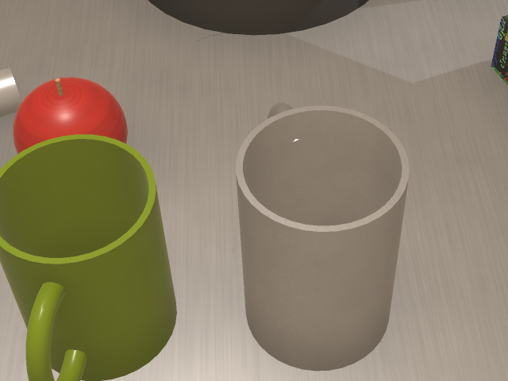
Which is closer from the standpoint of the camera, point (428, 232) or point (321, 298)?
point (321, 298)

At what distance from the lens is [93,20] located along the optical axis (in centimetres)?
62.1

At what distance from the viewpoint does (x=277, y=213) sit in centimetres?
44.4

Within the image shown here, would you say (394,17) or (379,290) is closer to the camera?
(379,290)

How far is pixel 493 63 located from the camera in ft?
1.871

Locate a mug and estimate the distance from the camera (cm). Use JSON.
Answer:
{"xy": [317, 269], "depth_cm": 37.3}

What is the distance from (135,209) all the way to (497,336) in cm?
18.7

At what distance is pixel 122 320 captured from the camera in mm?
404

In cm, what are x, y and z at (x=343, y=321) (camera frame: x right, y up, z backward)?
(4.0, -5.9, -40.4)

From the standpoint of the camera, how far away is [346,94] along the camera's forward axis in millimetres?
562

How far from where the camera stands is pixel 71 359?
16.18 inches

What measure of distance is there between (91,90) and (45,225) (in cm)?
8.8

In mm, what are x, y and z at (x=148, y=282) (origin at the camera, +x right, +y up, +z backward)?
(-47, -41, -402)

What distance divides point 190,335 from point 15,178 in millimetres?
116

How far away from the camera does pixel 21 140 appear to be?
485mm

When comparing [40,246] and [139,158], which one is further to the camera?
[40,246]

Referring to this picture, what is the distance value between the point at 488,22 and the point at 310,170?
0.793 ft

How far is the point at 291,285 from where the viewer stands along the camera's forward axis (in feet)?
1.265
